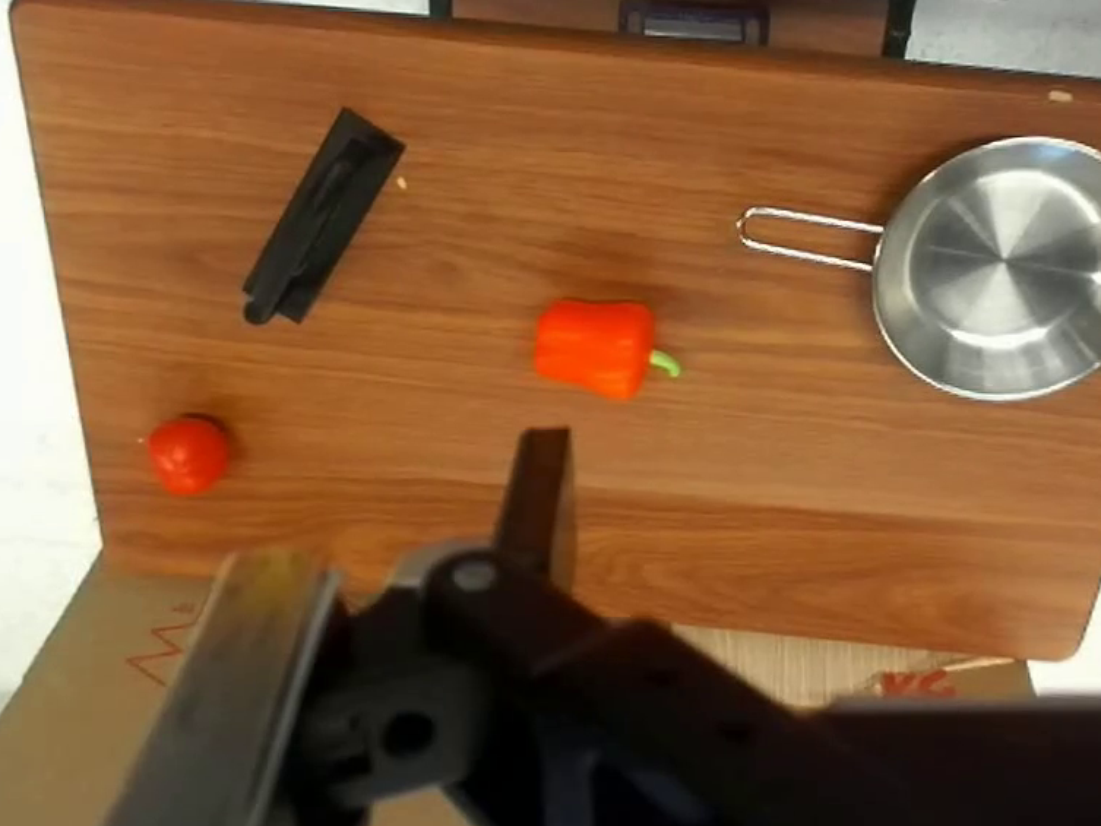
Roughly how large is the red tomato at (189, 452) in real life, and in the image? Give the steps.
Real size ≈ 4.1 cm
Edges: (179, 419), (202, 490)
Size in the image = sqrt((202 - 179)^2 + (490 - 419)^2) = 75 px
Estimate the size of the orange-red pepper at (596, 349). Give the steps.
Real size ≈ 6.3 cm
Edges: (535, 347), (662, 353)
Size in the image = sqrt((662 - 535)^2 + (353 - 347)^2) = 127 px
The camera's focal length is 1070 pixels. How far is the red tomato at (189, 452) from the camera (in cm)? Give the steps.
Depth = focal length * real size / size in the image = 1070 * 4.1 / 75 = 58.5 cm
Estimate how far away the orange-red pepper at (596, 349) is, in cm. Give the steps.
Depth = focal length * real size / size in the image = 1070 * 6.3 / 127 = 53.1 cm
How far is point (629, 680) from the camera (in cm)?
9.0
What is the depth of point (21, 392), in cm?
148.0
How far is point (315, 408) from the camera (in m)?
0.60
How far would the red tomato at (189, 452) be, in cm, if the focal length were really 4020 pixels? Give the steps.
Depth = focal length * real size / size in the image = 4020 * 4.1 / 75 = 219.8 cm
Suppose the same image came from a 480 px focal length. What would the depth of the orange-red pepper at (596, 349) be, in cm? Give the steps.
Depth = focal length * real size / size in the image = 480 * 6.3 / 127 = 23.8 cm
